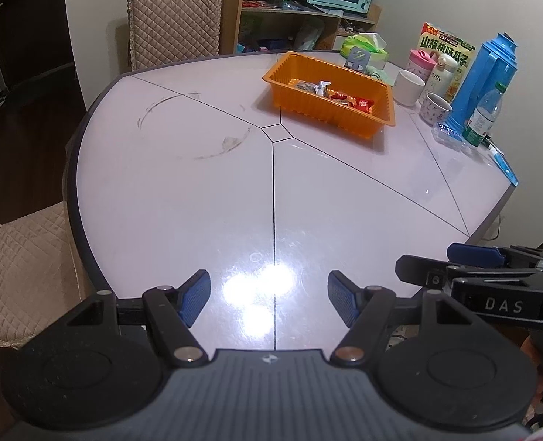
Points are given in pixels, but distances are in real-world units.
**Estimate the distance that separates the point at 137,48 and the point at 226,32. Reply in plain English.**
The direct distance between the point at 137,48 and the point at 226,32 works out to 42.0 centimeters.

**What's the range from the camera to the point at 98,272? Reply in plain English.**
Measured from the camera, the point at 98,272 is 30.1 centimeters away.

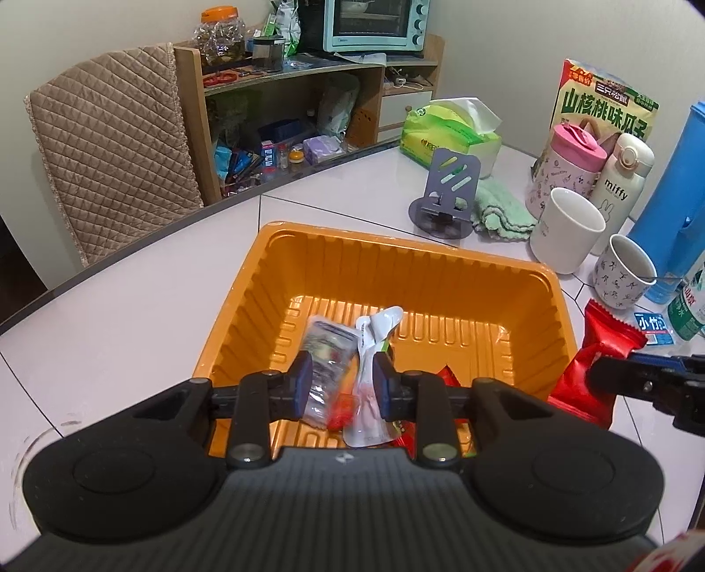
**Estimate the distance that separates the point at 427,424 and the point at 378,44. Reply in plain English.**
The direct distance between the point at 427,424 and the point at 378,44 works out to 119.5 centimeters.

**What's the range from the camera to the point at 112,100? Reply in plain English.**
Measured from the camera, the point at 112,100 is 60.0 centimeters away.

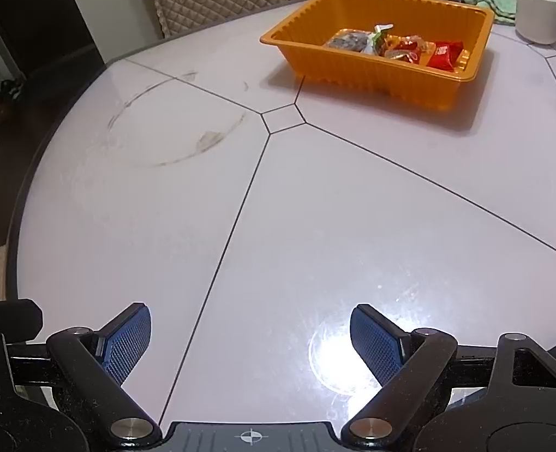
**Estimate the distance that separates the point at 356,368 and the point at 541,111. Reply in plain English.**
The direct distance between the point at 356,368 and the point at 541,111 works out to 39.4 centimeters.

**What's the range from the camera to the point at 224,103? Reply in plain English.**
Measured from the camera, the point at 224,103 is 53.7 centimeters away.

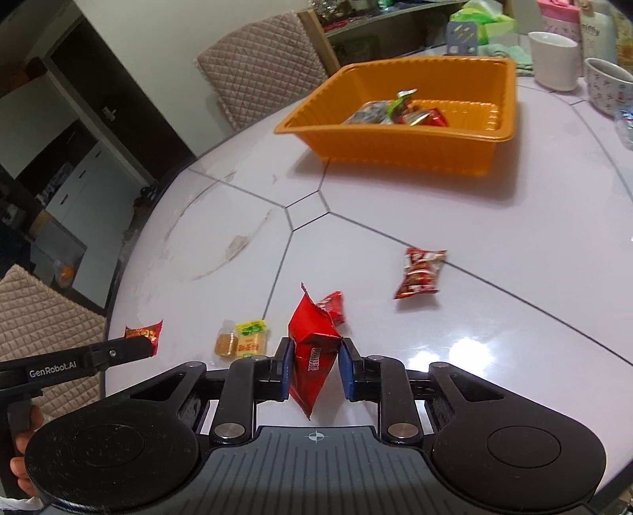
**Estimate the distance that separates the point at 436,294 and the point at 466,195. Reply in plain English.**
The direct distance between the point at 436,294 and the point at 466,195 works out to 11.3 centimeters.

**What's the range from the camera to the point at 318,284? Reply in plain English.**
Measured from the camera, the point at 318,284 is 27.2 centimeters away.

